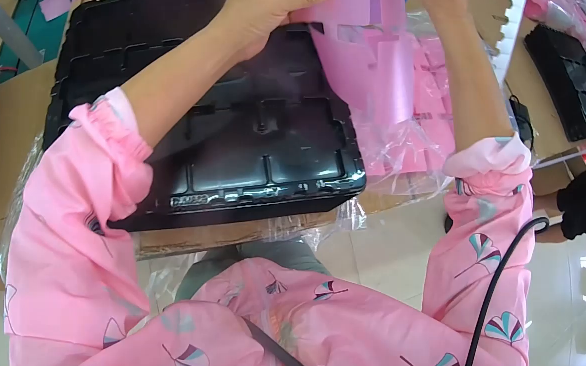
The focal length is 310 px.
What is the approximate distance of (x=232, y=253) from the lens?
614 mm

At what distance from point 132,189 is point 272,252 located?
415mm

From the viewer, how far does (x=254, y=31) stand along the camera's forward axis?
22.0 cm

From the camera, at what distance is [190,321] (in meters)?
0.245

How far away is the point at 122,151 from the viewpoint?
202mm

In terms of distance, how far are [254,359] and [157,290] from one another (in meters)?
0.996

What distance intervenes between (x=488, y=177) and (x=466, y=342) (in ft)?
0.464

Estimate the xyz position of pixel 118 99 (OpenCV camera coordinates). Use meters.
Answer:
(-0.130, -0.063, 0.197)

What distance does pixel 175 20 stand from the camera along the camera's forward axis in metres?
0.367

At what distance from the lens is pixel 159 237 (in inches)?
15.59

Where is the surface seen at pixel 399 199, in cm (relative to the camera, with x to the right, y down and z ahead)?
(17.3, 2.6, 47.9)

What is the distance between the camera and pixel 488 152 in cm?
21.8

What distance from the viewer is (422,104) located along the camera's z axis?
476 mm

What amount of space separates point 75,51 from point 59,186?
0.261 m

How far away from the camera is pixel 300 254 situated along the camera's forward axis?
61.4 centimetres

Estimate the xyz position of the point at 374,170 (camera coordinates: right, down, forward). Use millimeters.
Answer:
(102, -15, 376)
